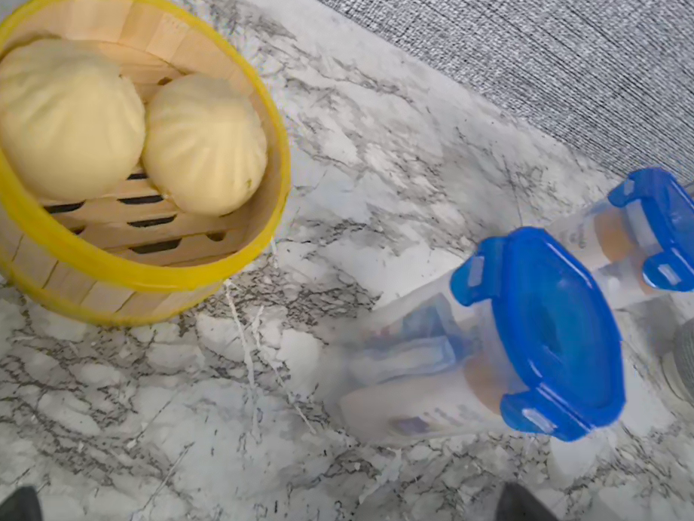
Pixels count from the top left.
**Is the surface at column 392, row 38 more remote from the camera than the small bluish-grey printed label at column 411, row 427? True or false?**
True

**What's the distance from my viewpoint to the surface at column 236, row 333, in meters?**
0.293 meters

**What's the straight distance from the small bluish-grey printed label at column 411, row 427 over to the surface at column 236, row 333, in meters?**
0.106 meters

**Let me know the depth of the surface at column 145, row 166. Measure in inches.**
9.8 inches

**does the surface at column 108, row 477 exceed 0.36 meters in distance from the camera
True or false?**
False

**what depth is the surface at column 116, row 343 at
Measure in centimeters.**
24.4 centimeters

